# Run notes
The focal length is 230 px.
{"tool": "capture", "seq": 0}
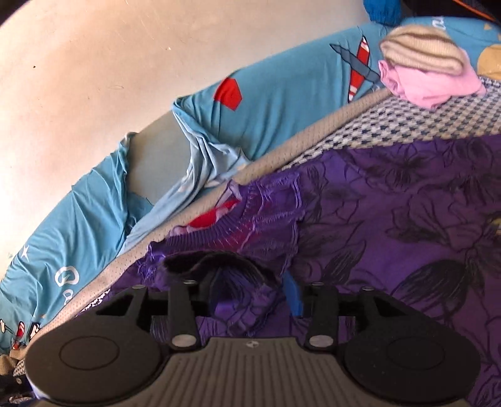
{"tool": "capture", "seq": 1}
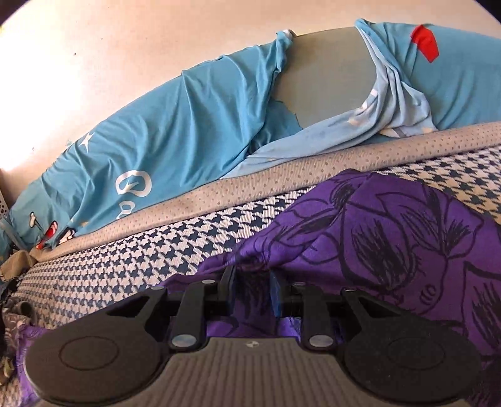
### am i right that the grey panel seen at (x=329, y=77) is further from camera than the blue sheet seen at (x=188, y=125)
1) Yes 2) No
2

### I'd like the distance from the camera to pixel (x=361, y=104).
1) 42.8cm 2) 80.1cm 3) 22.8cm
3

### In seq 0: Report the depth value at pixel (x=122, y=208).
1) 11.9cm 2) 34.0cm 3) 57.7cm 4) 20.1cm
2

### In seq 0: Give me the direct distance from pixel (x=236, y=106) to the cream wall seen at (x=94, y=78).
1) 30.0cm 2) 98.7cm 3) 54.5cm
1

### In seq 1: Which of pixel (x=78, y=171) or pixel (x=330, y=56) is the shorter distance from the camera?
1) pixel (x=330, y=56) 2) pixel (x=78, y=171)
1

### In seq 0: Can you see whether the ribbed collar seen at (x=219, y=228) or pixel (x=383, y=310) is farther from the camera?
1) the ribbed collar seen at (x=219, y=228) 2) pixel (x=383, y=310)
1

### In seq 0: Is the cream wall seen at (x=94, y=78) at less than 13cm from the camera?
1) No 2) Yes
1

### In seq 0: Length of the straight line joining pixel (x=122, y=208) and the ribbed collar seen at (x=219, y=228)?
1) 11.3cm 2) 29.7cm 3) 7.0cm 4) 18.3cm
4

